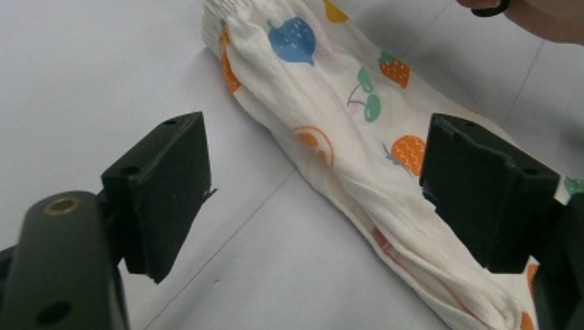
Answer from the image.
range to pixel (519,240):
8 cm
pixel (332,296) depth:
15 cm
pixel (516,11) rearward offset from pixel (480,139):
13 cm
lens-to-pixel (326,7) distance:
22 cm
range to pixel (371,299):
16 cm
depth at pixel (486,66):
28 cm
